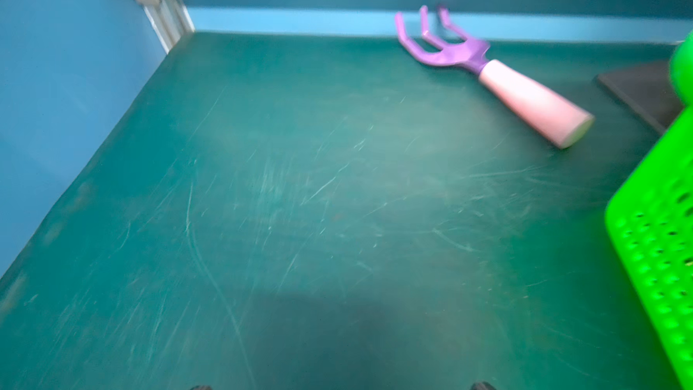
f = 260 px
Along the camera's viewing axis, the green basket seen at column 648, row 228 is 147 mm out.
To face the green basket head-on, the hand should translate 171 mm right and 20 mm up.
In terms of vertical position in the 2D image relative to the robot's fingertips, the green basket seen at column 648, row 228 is further up.
